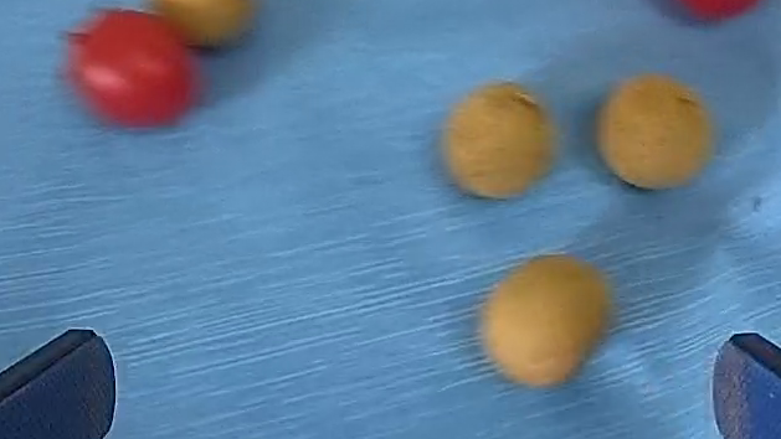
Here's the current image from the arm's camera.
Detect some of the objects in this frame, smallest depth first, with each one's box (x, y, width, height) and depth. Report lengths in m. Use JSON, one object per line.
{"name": "light brown round fruit", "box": [481, 254, 132, 134], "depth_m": 0.181}
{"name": "light brown round fruit", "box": [441, 83, 117, 117], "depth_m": 0.201}
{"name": "light brown round fruit", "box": [597, 74, 117, 116], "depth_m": 0.201}
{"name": "red cherry tomato", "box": [67, 10, 133, 118], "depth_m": 0.210}

